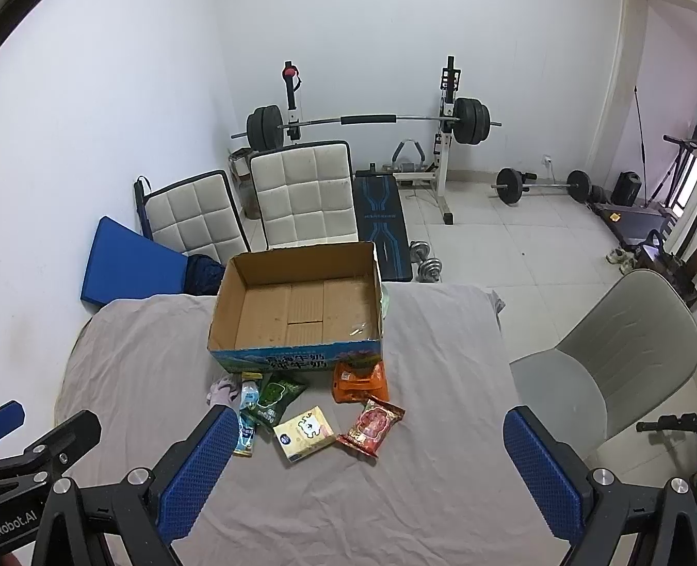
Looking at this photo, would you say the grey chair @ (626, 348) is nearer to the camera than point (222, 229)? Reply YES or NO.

YES

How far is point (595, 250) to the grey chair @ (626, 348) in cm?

155.2 cm

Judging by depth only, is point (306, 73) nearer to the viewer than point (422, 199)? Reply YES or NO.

YES

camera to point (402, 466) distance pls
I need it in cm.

About 46.9 cm from the camera.

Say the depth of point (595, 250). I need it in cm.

The depth is 178.5 cm.

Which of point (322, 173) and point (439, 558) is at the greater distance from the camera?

My answer is point (322, 173).

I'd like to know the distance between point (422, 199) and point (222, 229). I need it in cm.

That's roughly 149.0 cm.

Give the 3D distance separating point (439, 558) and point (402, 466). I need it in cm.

approx 18.2 cm

